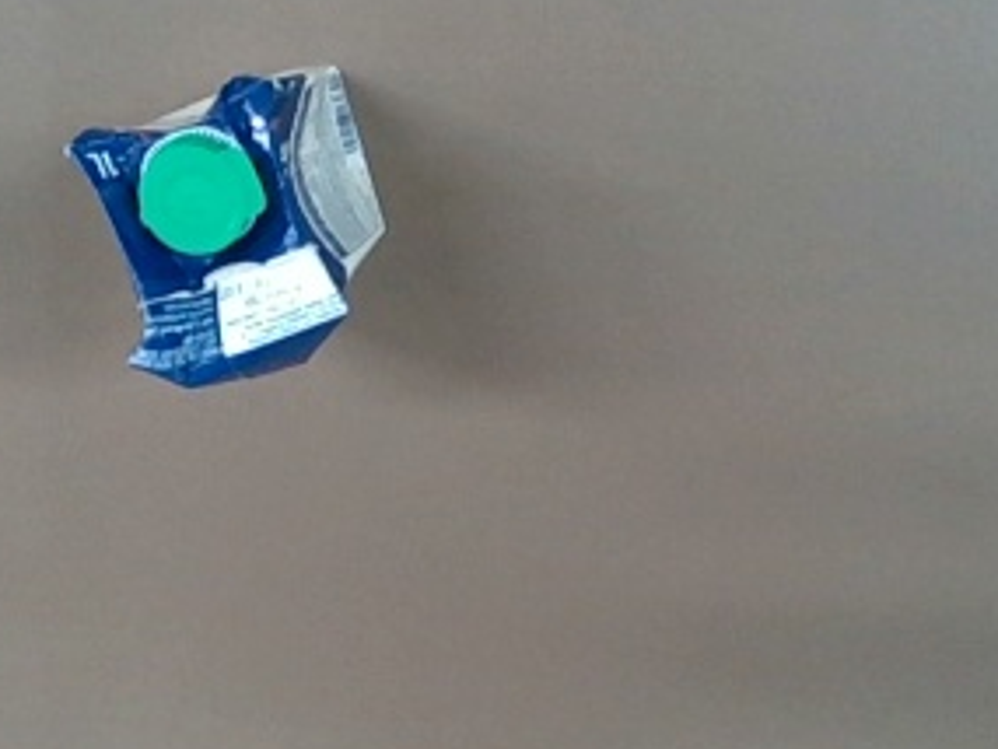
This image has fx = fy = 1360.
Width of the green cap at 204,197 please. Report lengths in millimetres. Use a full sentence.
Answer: To fit around the green cap at 204,197, the fingers should spread 33 millimetres.
